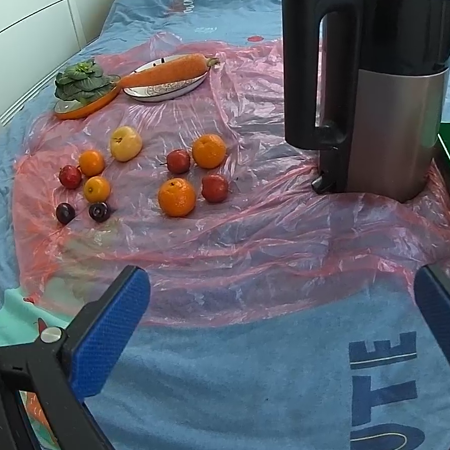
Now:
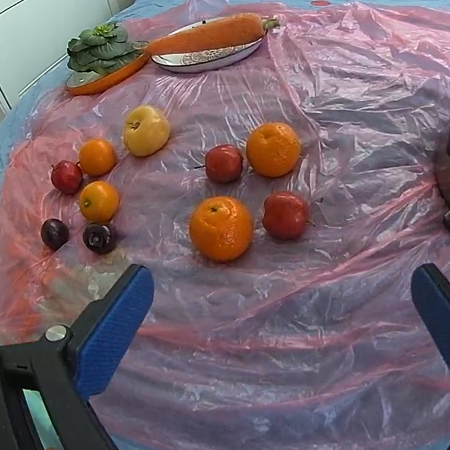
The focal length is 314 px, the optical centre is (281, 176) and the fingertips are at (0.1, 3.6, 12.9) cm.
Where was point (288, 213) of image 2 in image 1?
[215, 185]
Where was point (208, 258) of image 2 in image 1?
[170, 216]
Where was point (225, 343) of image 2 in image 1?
[179, 257]
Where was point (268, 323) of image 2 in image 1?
[203, 244]
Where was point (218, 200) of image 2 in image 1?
[174, 180]
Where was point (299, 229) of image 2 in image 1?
[222, 195]
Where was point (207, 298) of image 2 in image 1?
[169, 234]
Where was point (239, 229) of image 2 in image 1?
[187, 196]
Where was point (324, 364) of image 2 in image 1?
[234, 263]
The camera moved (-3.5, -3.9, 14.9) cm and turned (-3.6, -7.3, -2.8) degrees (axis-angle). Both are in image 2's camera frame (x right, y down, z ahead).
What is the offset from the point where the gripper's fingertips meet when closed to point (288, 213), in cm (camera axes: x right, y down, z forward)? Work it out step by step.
In image 1: (215, 185)
Lens distortion: small
With the camera's turn undone = (215, 185) rotated by (3.6, 7.3, 2.8) degrees = (256, 163)
Parallax in y = 163 - 213 = -50 px
Pixels from centre = 163 - 176 = -13 px
Depth = (focal length * move down - pixels from centre * move ahead) / parallax = (314 * (-3.9) - (-13) * 14.9) / (-50) = (-1224.6 - (-193.7)) / (-50) = -1030.9 / (-50) = 20.6 cm
Right of the camera = (x - centre x) * depth / focal length = (288 - 281) * 20.6 / 314 = 0.5 cm
Down from the camera = (y - centre y) * depth / focal length = (213 - 176) * 20.6 / 314 = 2.4 cm
Offset = (right, down, depth) - fingertips = (0.5, 2.4, 20.6) - (0.1, 3.6, 12.9) = (0.4, -1.2, 7.7) cm
Would the fingertips close on that exact spot? no
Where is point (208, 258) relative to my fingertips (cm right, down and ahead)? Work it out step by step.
In image 1: (170, 216)
Lens distortion: small
With the camera's turn undone = (170, 216) rotated by (3.6, 7.3, 2.8) degrees = (213, 191)
Parallax in y = 191 - 258 = -67 px
Pixels from centre = 191 - 176 = 15 px
Depth = (focal length * move down - pixels from centre * move ahead) / parallax = (314 * (-3.9) - 15 * 14.9) / (-67) = (-1224.6 - 223.5) / (-67) = -1448.1 / (-67) = 21.6 cm
Right of the camera: about -5.3 cm
Down from the camera: about 5.9 cm
Offset = (right, down, depth) - fingertips = (-5.3, 5.9, 21.6) - (0.1, 3.6, 12.9) = (-5.4, 2.3, 8.7) cm
Would the fingertips close on that exact spot? no
